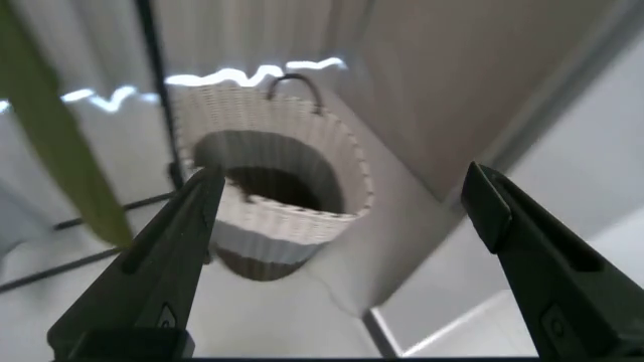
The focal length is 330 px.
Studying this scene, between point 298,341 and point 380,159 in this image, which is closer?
point 298,341

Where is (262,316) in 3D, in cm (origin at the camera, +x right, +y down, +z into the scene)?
(-16.6, 39.8, 94.3)

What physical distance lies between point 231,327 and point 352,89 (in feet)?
3.96

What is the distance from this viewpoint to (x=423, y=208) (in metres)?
1.32

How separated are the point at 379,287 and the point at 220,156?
662 millimetres

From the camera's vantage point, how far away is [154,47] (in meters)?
0.63

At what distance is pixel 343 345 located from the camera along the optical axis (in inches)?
36.84

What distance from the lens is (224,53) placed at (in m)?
1.50

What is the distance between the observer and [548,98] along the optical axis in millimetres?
970

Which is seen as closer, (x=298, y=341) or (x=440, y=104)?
(x=298, y=341)

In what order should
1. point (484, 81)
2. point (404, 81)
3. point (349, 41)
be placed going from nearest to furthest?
point (484, 81) < point (404, 81) < point (349, 41)

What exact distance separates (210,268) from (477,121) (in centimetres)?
102.5

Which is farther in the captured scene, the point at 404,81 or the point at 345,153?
the point at 404,81

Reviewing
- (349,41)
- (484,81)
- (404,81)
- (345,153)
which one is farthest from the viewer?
(349,41)

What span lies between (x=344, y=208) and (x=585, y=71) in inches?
30.67

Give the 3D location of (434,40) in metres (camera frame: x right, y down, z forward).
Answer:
(0.433, -0.523, 1.216)

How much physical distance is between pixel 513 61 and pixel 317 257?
88.5 centimetres

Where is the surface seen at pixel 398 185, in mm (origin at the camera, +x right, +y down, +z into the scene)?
(339, 24, 1384)

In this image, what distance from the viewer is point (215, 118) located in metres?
0.91

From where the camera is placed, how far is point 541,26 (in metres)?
0.93

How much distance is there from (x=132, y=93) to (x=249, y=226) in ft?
3.44

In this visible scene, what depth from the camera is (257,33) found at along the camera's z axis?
1.49 metres

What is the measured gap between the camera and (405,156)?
4.743ft
